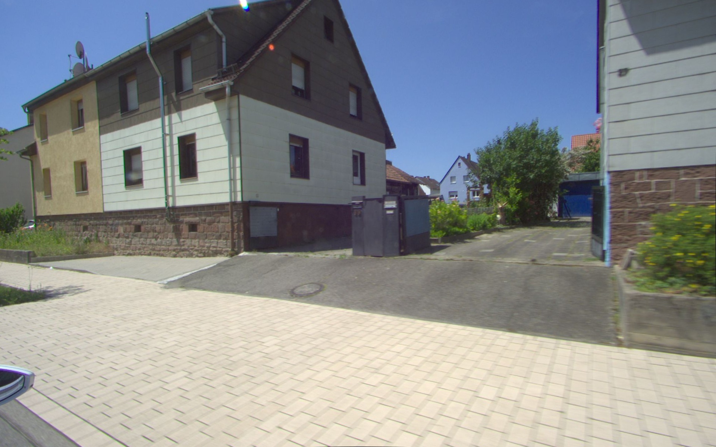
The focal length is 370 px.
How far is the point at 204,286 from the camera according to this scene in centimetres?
828

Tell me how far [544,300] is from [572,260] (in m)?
2.31

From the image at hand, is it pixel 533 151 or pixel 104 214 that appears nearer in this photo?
pixel 104 214

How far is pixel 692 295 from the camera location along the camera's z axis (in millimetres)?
3721

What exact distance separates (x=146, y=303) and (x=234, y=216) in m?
4.83

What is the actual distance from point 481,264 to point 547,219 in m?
15.5

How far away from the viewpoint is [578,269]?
6357 millimetres

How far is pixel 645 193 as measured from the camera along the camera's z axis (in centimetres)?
595

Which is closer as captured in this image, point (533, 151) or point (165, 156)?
point (165, 156)

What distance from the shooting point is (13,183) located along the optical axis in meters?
27.7

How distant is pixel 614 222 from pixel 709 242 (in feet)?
8.29

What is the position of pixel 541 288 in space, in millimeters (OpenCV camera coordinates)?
(2908, 895, 5806)

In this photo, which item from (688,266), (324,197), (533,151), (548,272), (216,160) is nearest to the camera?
(688,266)

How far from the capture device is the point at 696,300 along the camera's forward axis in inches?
143

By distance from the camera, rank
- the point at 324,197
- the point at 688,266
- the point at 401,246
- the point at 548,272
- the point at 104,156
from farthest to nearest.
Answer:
1. the point at 104,156
2. the point at 324,197
3. the point at 401,246
4. the point at 548,272
5. the point at 688,266

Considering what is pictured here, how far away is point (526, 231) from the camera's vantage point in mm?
13867

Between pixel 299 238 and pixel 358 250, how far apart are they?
462cm

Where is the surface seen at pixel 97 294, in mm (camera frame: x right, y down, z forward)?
(-5541, 1309, 7763)

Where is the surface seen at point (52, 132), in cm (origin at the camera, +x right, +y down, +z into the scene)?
(-1590, -488, 1902)

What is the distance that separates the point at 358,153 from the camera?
17052mm

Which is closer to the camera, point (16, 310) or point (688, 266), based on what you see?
point (688, 266)

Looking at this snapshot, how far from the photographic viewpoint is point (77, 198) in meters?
17.7

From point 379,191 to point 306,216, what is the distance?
5.59m
